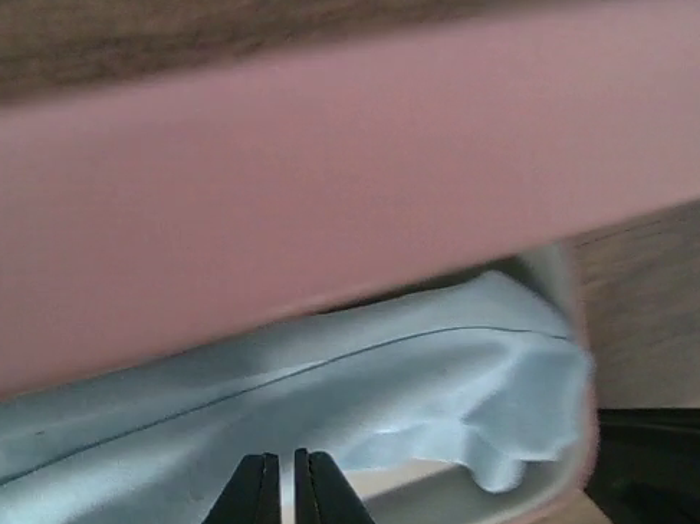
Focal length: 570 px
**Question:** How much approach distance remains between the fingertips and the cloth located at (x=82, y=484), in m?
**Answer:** 0.007 m

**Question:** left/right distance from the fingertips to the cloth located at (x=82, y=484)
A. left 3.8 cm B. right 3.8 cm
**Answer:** A.

